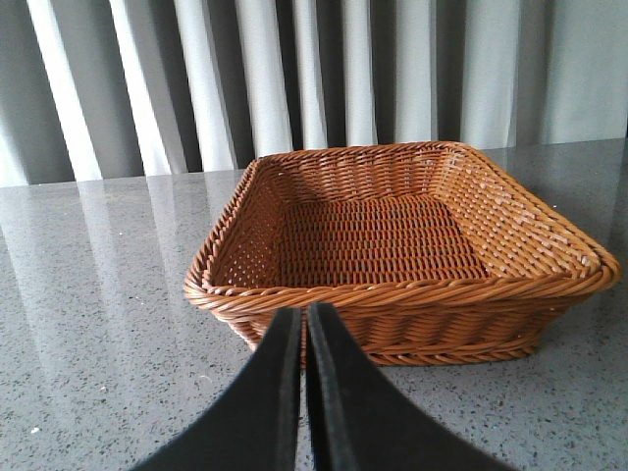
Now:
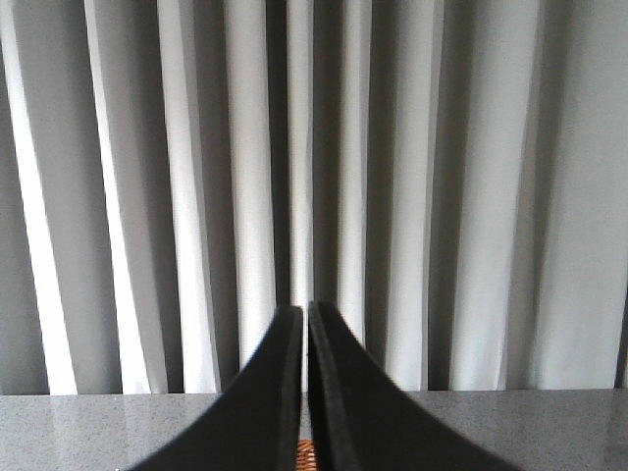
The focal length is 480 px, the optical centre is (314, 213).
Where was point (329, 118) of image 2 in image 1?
out of view
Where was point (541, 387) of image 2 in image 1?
[551, 141]
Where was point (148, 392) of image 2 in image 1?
[168, 171]
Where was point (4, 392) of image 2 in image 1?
[32, 181]
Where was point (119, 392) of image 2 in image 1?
[142, 178]
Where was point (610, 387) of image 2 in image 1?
[621, 136]
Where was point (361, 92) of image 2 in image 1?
out of view
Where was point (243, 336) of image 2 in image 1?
[254, 112]
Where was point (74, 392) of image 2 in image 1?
[99, 177]
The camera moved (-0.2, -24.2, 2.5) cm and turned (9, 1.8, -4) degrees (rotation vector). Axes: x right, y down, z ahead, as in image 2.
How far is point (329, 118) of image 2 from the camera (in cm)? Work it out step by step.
In image 1: out of view, so can't triangulate
Depth by eye ≈ 69.1 cm
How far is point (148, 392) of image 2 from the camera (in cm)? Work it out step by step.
In image 1: (168, 171)
Lens distortion: small
Without the rotation = (168, 171) rotated by (-9, -1.8, 4) degrees = (153, 236)
Shift in y = 236 − 392 = -156 px
Pixels from centre = 236 − 213 = 23 px
Depth = (focal length × move down − pixels from centre × move ahead) / shift = (480 × (-24.2) − 23 × 2.5) / (-156) = (-11616 − 57.5) / (-156) = -11673.5 / (-156) = 74.8 cm
